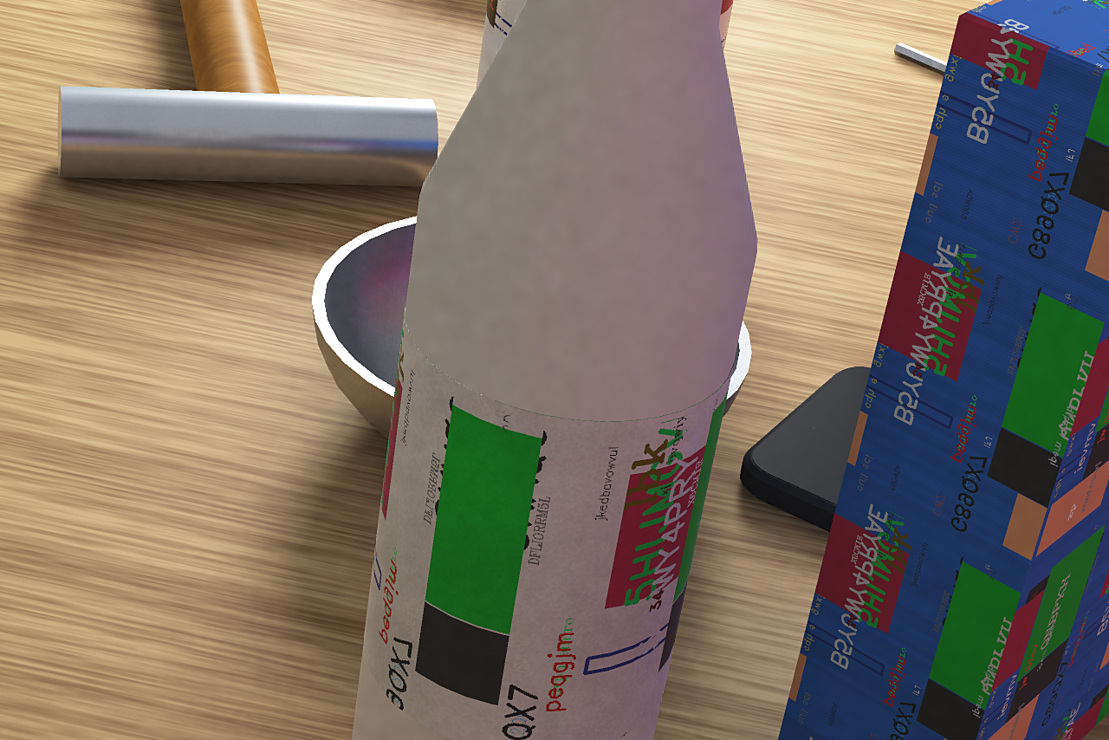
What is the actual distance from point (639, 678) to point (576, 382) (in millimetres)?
73

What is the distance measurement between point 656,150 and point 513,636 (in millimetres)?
96

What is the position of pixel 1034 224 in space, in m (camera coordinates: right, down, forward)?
(0.085, -0.026, 0.410)

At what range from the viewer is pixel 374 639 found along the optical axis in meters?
0.442

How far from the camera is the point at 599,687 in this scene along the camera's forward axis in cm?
42.8

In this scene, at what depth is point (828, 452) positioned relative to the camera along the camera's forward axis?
1.957ft

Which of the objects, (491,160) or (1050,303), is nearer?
(491,160)

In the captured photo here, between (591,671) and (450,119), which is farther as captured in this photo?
(450,119)

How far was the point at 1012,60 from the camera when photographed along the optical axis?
401mm

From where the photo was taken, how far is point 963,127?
0.412m

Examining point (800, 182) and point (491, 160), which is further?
point (800, 182)

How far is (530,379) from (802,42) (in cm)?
48.2

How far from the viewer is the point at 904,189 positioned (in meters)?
0.754

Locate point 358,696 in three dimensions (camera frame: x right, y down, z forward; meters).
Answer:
(-0.039, 0.065, 0.460)

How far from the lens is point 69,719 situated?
18.98 inches

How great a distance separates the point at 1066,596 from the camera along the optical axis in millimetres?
464

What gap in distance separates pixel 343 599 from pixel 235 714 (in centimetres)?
4.8
